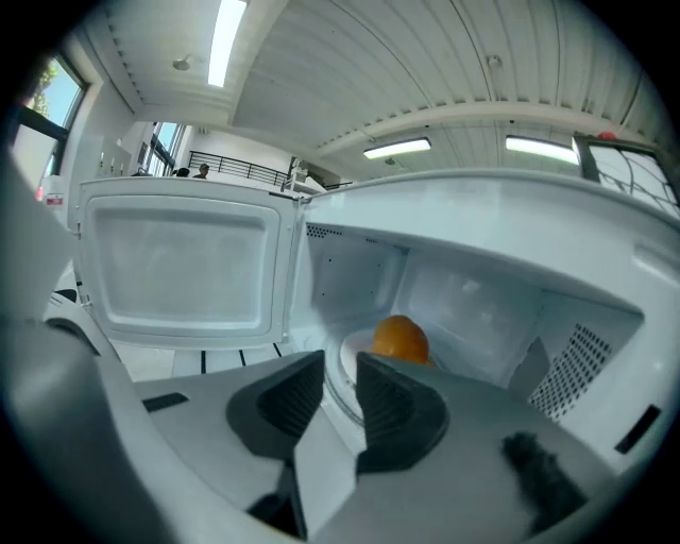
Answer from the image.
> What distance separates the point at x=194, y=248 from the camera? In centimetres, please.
Approximately 16.3 centimetres
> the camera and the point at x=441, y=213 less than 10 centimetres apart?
Yep
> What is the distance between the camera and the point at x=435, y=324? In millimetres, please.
Approximately 322 millimetres
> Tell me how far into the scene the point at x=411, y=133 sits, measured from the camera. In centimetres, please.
Approximately 179.5 centimetres
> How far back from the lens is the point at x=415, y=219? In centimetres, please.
Approximately 8.1 centimetres
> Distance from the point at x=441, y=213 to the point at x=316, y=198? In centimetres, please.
Approximately 15.4 centimetres
